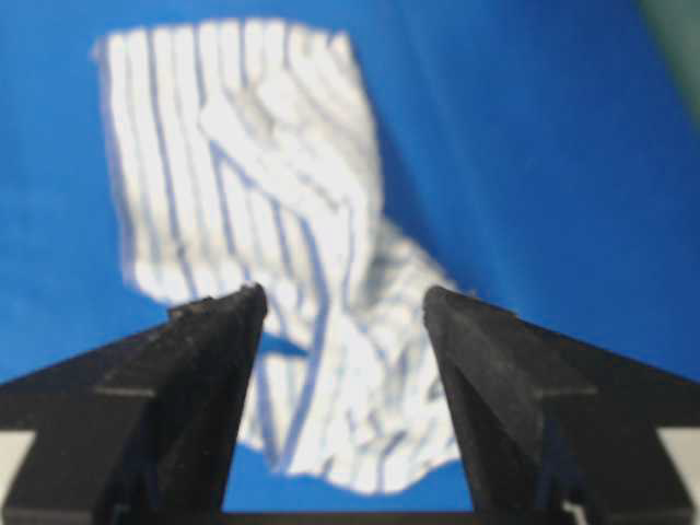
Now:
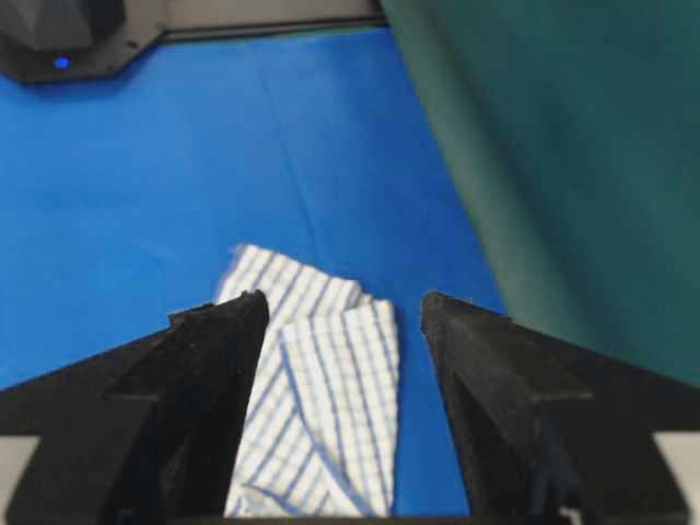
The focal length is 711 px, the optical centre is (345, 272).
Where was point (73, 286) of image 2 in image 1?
[64, 60]
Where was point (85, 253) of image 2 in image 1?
[79, 15]
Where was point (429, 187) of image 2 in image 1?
out of view
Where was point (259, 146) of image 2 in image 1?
out of view
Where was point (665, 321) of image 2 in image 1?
out of view
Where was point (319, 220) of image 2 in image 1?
out of view
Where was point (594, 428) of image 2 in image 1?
on the gripper
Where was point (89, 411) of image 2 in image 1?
on the gripper
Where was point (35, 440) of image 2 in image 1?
on the gripper
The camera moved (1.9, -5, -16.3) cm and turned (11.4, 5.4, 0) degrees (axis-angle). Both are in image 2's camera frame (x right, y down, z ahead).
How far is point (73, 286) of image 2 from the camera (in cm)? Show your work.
Match in image 1: (64, 60)
Lens distortion: small
Corrected for the turn = (64, 60) rotated by (-11.4, -5.4, 0) degrees = (-4, 202)
Disparity in y = 202 − 286 = -84 px
Pixels from centre = 202 − 272 = -70 px
Depth = (focal length × move down − pixels from centre × move ahead) ÷ disparity = (711 × (-5) − (-70) × (-16.3)) ÷ (-84) = (-3555 − 1141) ÷ (-84) = -4696 ÷ (-84) = 55.9 cm
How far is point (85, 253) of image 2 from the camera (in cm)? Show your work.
Match in image 1: (79, 15)
Lens distortion: small
Corrected for the turn = (79, 15) rotated by (-11.4, -5.4, 0) degrees = (15, 159)
Disparity in y = 159 − 253 = -94 px
Pixels from centre = 159 − 272 = -113 px
Depth = (focal length × move down − pixels from centre × move ahead) ÷ disparity = (711 × (-5) − (-113) × (-16.3)) ÷ (-94) = (-3555 − 1841.9) ÷ (-94) = -5396.9 ÷ (-94) = 57.4 cm
